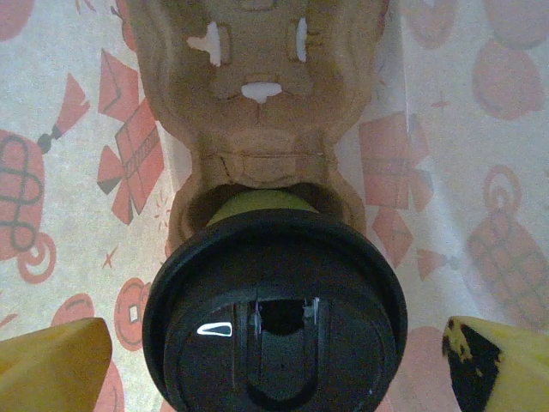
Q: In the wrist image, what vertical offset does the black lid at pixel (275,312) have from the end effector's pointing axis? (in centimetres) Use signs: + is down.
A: -0.6
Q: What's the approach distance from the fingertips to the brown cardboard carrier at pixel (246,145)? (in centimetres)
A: 9.7
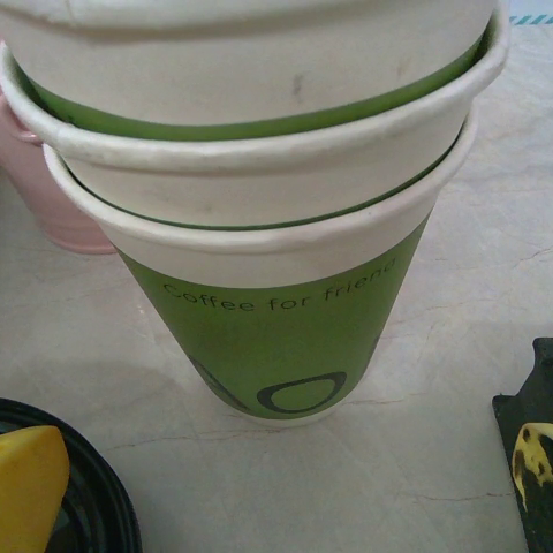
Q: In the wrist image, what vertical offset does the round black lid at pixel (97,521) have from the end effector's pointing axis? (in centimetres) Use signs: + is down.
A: 2.9
